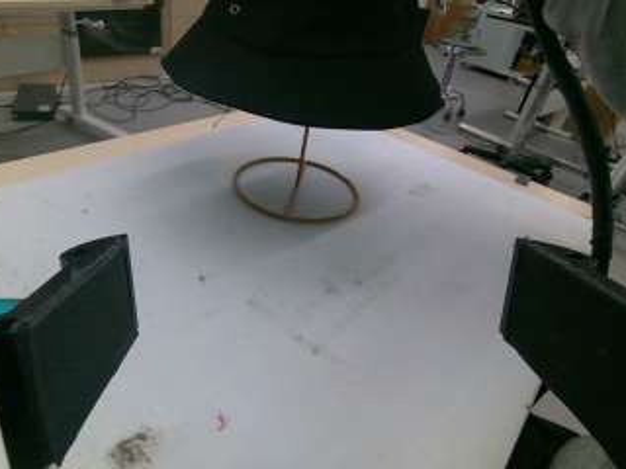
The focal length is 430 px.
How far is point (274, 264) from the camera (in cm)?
40.9
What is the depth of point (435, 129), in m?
2.959
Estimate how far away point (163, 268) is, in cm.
38.4
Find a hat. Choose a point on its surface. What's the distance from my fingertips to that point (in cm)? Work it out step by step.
Where the fingertips would meet: at (312, 262), depth ≈ 11.4 cm
Hat: at (312, 63), depth ≈ 36.5 cm
Forward = object depth - fingertip depth = 36.5 - 11.4 = 25.1 cm
Right of the fingertips ≈ 2.1 cm
Down from the fingertips ≈ -15.5 cm
Total distance = sqrt(forward^2 + right^2 + down^2) = sqrt(25.1^2 + 2.1^2 + (-15.5)^2) = 29.6 cm
